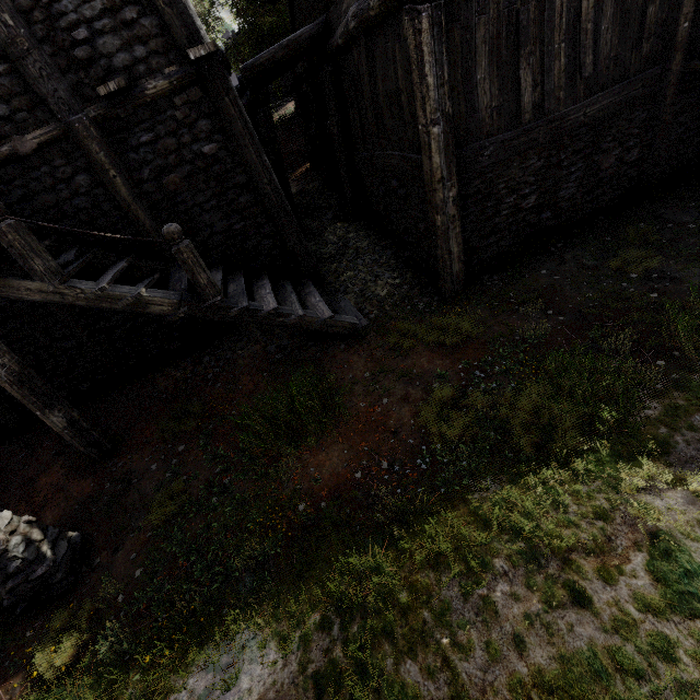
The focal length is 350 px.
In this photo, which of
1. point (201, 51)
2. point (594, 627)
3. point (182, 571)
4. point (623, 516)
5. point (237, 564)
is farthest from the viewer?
point (201, 51)

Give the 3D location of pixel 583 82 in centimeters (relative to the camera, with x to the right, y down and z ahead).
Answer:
(419, -480, 628)

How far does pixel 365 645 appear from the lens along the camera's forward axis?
330 cm

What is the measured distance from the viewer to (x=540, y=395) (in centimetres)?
500

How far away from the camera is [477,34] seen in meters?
5.49

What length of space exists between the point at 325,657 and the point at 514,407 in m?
3.61

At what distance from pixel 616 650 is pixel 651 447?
2.07 metres

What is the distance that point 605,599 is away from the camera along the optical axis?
122 inches

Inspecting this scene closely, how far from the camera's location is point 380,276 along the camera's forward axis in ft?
28.0

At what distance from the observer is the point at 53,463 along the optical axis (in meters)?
7.19

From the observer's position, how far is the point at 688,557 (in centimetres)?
313

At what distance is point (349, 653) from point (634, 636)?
2.45 meters

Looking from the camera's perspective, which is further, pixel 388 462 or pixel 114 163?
pixel 114 163

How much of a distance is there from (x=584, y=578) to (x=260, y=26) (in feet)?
60.8

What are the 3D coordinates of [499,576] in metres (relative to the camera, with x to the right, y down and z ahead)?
(1.47, 2.23, 3.44)

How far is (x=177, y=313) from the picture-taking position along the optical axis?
5.96m

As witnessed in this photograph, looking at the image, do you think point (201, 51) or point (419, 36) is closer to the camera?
point (419, 36)

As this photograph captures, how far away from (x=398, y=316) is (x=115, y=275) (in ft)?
17.1

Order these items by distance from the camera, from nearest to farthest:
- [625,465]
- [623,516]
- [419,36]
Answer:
[623,516] < [625,465] < [419,36]

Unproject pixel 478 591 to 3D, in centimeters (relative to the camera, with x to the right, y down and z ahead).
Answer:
(125, 235, 341)

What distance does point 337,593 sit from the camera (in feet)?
12.1

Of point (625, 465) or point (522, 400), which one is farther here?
point (522, 400)

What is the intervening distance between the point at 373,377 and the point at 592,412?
3311mm
